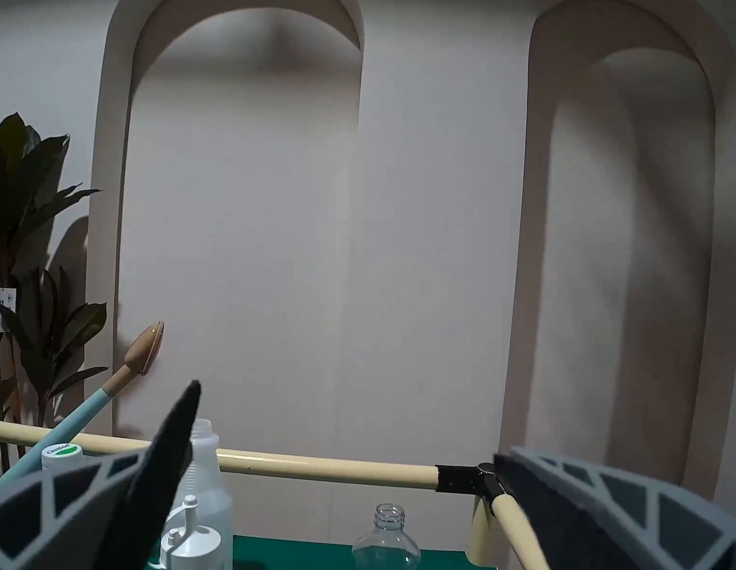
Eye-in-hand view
> Guess how far the surface at (87, 388) is from the lens. Measure in meters.
1.39 m.
> Please report the distance between the lens and the surface at (359, 207). Measure in meters.
1.39 m.
> Estimate the distance that separates the surface at (303, 162) and the surface at (503, 563). Measure in meters.
1.59 m.
> Tell me how far into the scene the surface at (201, 249) sits, measured from the camera. Measure in meters.
1.56 m.
> Work out how far the surface at (573, 342) is from the camera's viewpoint. Measure in meters.
1.61 m.
> The surface at (573, 342) to the surface at (328, 136), how far, in meters?
1.09 m.
> What's the distance to the surface at (503, 563) from the camera position, in meters?
1.60 m.
> The surface at (328, 136): more than 0.9 m from the lens or not? Yes or no?
Yes.
